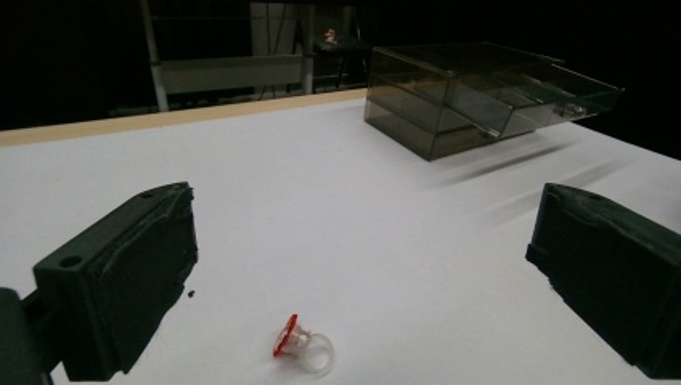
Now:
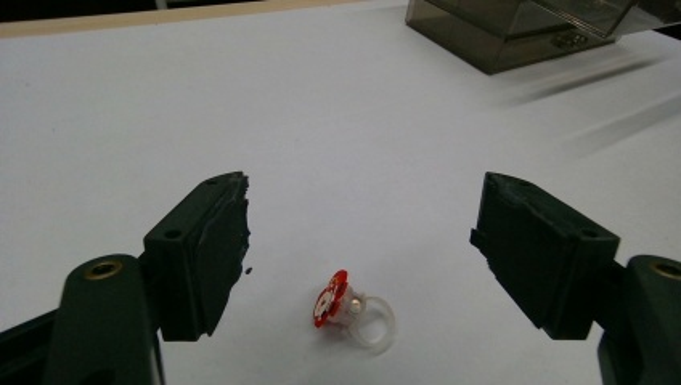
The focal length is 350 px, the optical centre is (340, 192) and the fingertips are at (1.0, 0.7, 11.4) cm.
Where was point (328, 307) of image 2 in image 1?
[282, 340]
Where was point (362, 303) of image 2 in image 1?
[308, 338]
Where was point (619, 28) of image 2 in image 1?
[509, 126]
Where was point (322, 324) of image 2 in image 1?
[278, 354]
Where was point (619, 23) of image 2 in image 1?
[507, 123]
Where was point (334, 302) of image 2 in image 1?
[286, 336]
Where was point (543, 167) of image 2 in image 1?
[466, 234]
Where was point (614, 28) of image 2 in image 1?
[504, 126]
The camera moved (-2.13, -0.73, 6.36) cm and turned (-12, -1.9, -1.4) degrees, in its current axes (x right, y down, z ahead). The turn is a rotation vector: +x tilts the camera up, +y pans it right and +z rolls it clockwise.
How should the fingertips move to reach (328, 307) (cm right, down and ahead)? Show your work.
Match in image 1: (282, 340)
Lens distortion: small
Without the rotation = (282, 340) rotated by (12, 1.9, 1.4) degrees = (295, 258)
Parallax in y = 258 - 307 = -49 px
Pixels from centre = 258 - 192 = 66 px
Depth = (focal length · move down - pixels from centre · move ahead) / parallax = (350 · (-0.73) - 66 · 6.36) / (-49) = (-255.5 - 419.76) / (-49) = -675.26 / (-49) = 13.8 cm
Right of the camera = (x - centre x) · depth / focal length = (328 - 340) · 13.8 / 350 = -0.5 cm
Down from the camera = (y - centre y) · depth / focal length = (307 - 192) · 13.8 / 350 = 4.5 cm
Offset = (right, down, depth) - fingertips = (-0.5, 4.5, 13.8) - (1.0, 0.7, 11.4) = (-1.5, 3.8, 2.4) cm
If I closed now, would that point be between the fingertips? no
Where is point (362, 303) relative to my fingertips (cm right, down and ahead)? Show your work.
Match in image 1: (308, 338)
Lens distortion: small
Without the rotation = (308, 338) rotated by (12, 1.9, 1.4) degrees = (319, 257)
Parallax in y = 257 - 303 = -46 px
Pixels from centre = 257 - 192 = 65 px
Depth = (focal length · move down - pixels from centre · move ahead) / parallax = (350 · (-0.73) - 65 · 6.36) / (-46) = (-255.5 - 413.4) / (-46) = -668.9 / (-46) = 14.5 cm
Right of the camera = (x - centre x) · depth / focal length = (362 - 340) · 14.5 / 350 = 0.9 cm
Down from the camera = (y - centre y) · depth / focal length = (303 - 192) · 14.5 / 350 = 4.6 cm
Offset = (right, down, depth) - fingertips = (0.9, 4.6, 14.5) - (1.0, 0.7, 11.4) = (-0.1, 3.9, 3.1) cm
If I closed now, would that point be between the fingertips? no
